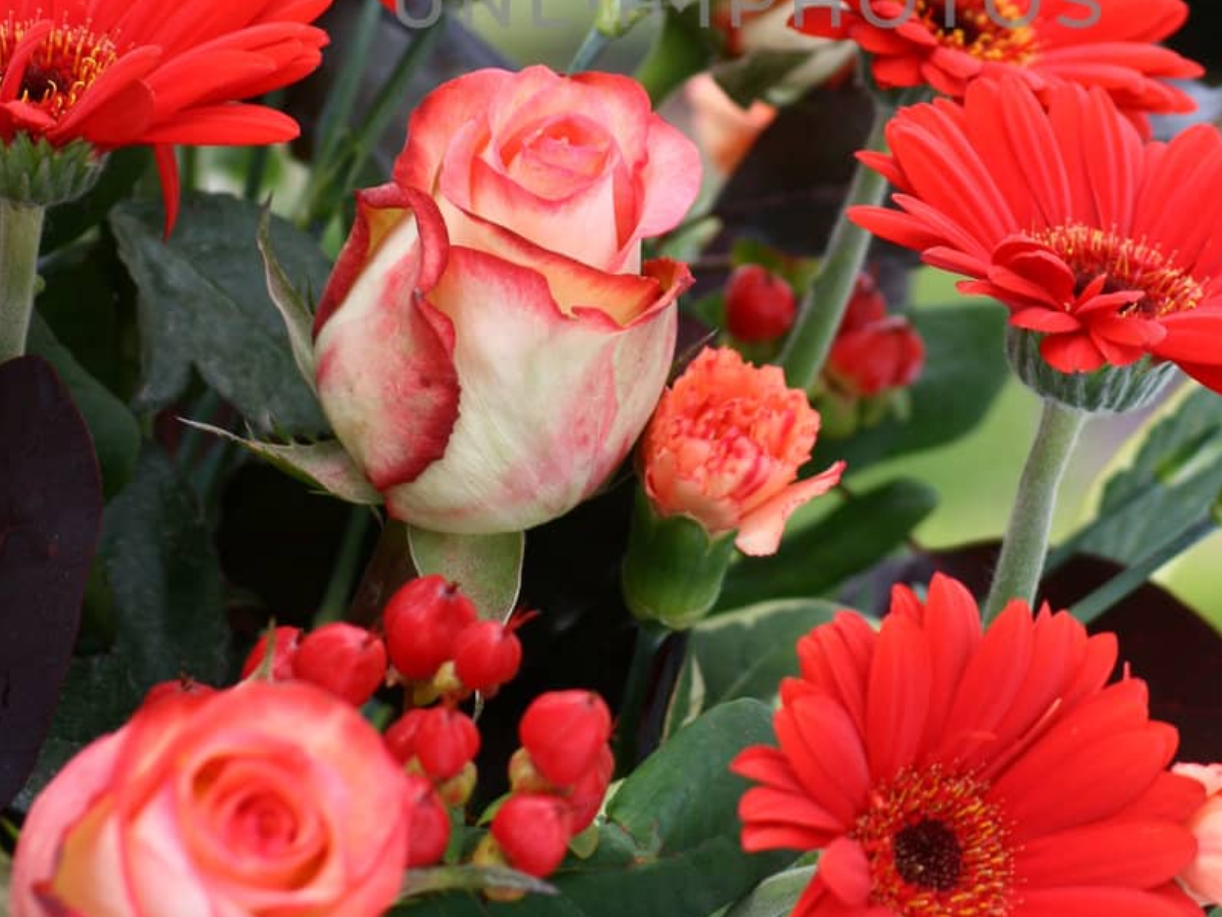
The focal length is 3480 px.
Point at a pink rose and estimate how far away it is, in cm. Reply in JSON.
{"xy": [508, 299], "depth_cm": 53.2}
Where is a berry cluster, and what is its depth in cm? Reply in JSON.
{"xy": [443, 729], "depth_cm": 49.3}
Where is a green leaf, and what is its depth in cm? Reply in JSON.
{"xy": [606, 891], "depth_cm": 51.1}
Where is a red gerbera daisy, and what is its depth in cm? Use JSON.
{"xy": [1133, 246], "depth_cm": 60.1}
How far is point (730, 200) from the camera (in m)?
0.795
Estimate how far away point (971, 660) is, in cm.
53.0
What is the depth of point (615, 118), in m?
0.560
